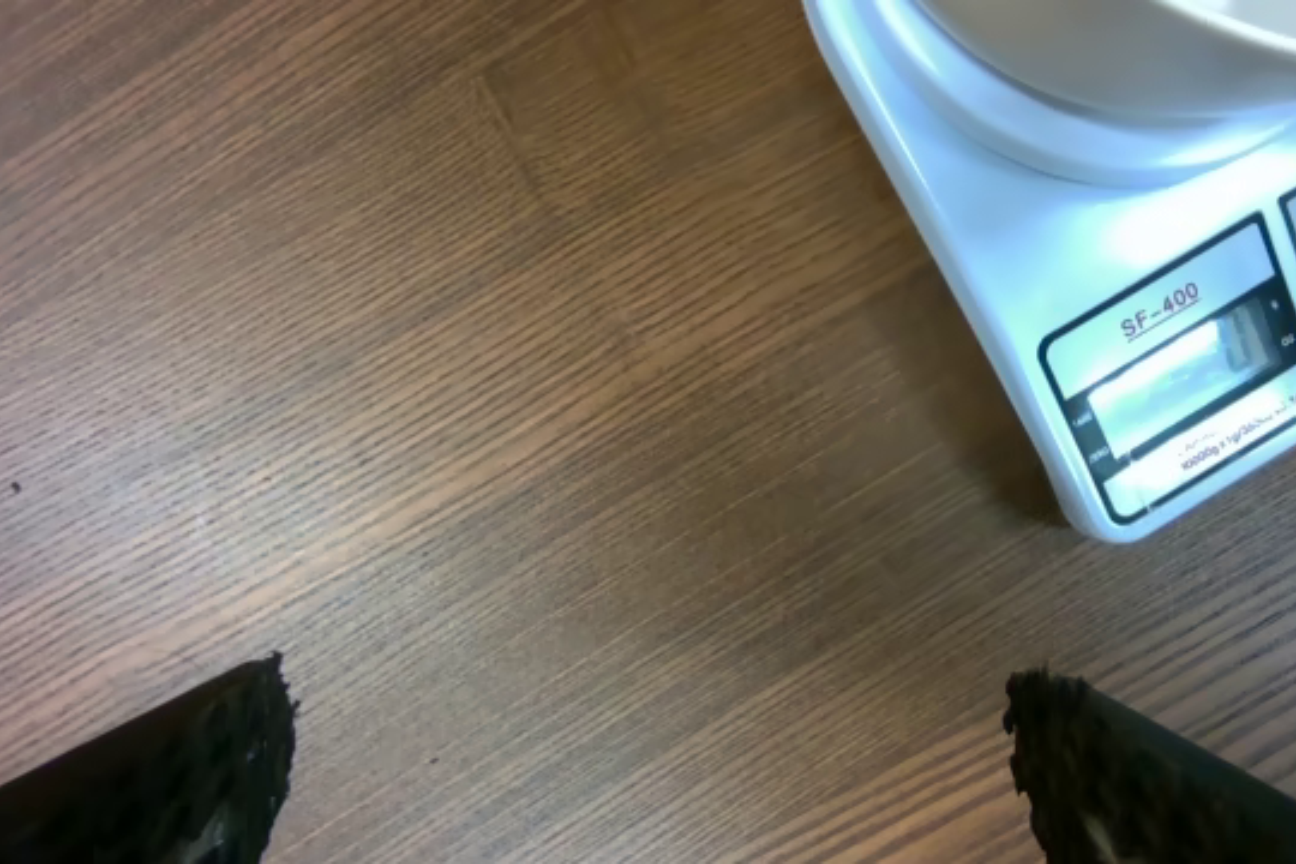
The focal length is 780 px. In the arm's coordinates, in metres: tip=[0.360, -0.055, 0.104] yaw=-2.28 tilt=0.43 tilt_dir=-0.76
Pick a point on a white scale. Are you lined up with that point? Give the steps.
White scale: pixel (1201, 310)
Where the gripper would land: (658, 549)
Gap right in the image ~ 0.136 m
Gap up in the image ~ 0.064 m
Image right, in the arm's axes = (cos(yaw), sin(yaw)) = (cos(-2.28), sin(-2.28)) = (-0.651, -0.759)
Image up, in the arm's axes = (-sin(yaw), cos(yaw)) = (0.759, -0.651)
Move = gap right * image right + gap up * image up = 0.136 * (-0.651, -0.759) + 0.064 * (0.759, -0.651) = (-0.040, -0.145) m
New position = tip + move = (0.360, -0.055) + (-0.040, -0.145) = (0.320, -0.200) m
Length of the move = sqrt((-0.040)**2 + (-0.145)**2) = 0.150 m
Lined up (within 0.02 m)? 0.150 >= 0.02, so no
